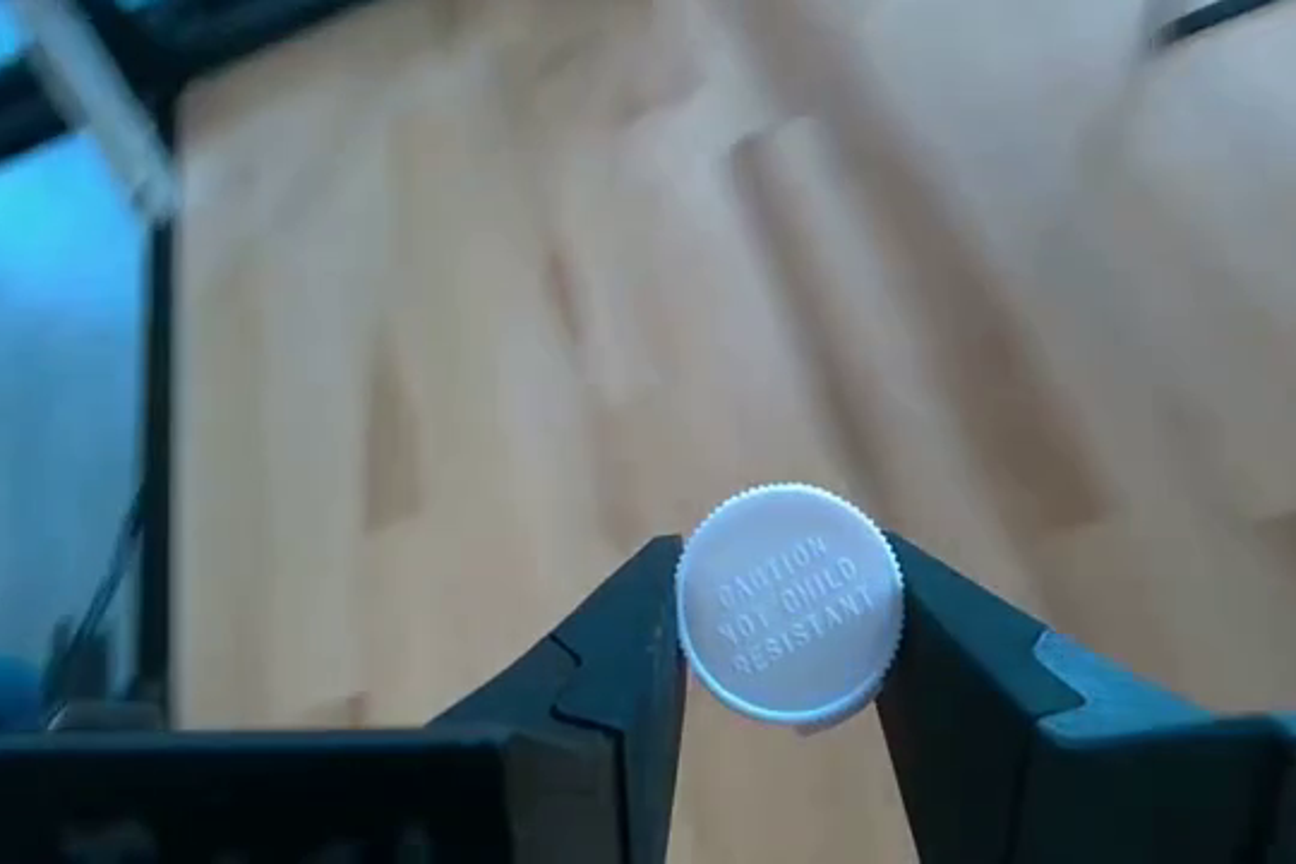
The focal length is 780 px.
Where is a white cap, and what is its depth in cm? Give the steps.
Location: (790, 584)
Edge pixels: (788, 486), (788, 723)
Size in the image = 723 - 486 = 237 px
Actual size ≈ 2.6 cm
Distance = focal length · actual size / size in the image = 780 · 2.6 / 237 = 8.6 cm
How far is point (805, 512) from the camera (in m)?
0.09
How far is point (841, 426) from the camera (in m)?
0.32
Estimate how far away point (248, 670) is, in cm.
34.1
